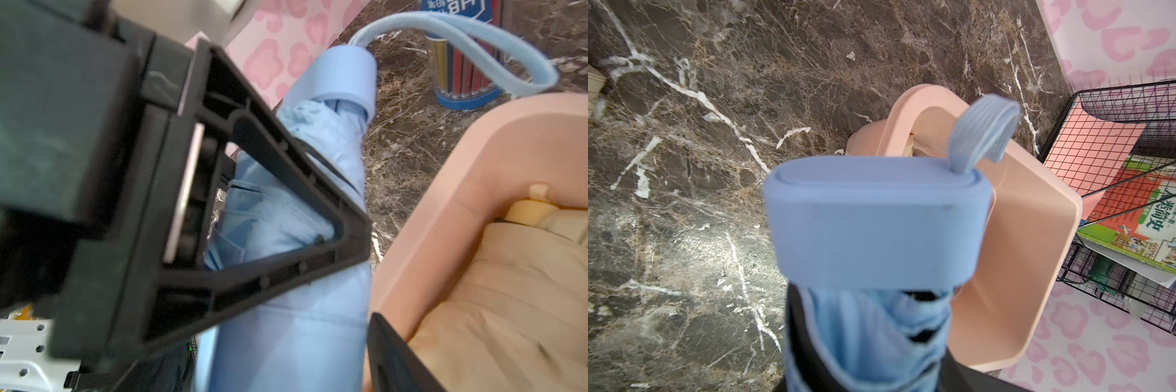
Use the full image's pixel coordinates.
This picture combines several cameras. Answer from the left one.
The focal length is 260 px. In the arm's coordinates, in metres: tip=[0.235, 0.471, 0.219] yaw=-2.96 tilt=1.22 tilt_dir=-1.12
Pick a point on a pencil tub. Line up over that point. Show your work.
Pencil tub: pixel (461, 77)
Spot straight below the gripper: (403, 377)
Gap right in the picture ≈ 0.141 m
Gap up in the picture ≈ 0.233 m
Picture right, in the arm's axes = (cos(yaw), sin(yaw)) = (cos(-2.96), sin(-2.96)) = (-0.984, -0.181)
Picture up, in the arm's axes = (-sin(yaw), cos(yaw)) = (0.181, -0.984)
Move = gap right · picture right + gap up · picture up = 0.141 · (-0.984, -0.181) + 0.233 · (0.181, -0.984) = (-0.097, -0.255) m
Goal = tip + move = (0.235, 0.471) + (-0.097, -0.255) = (0.138, 0.216) m
Distance to move = √((-0.097)² + (-0.255)²) = 0.273 m
Lined up before the move (within 0.02 m)? 0.273 ≥ 0.02, so no
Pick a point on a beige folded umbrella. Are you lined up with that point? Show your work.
Beige folded umbrella: pixel (513, 294)
Spot straight below the gripper: (403, 377)
Gap right in the picture ≈ 0.086 m
Gap up in the picture ≈ 0.027 m
Picture right, in the arm's axes = (cos(yaw), sin(yaw)) = (cos(-2.96), sin(-2.96)) = (-0.984, -0.181)
Picture up, in the arm's axes = (-sin(yaw), cos(yaw)) = (0.181, -0.984)
Move = gap right · picture right + gap up · picture up = 0.086 · (-0.984, -0.181) + 0.027 · (0.181, -0.984) = (-0.080, -0.042) m
Goal = tip + move = (0.235, 0.471) + (-0.080, -0.042) = (0.155, 0.429) m
Distance to move = √((-0.080)² + (-0.042)²) = 0.090 m
Lined up (within 0.02 m)? 0.090 ≥ 0.02, so no
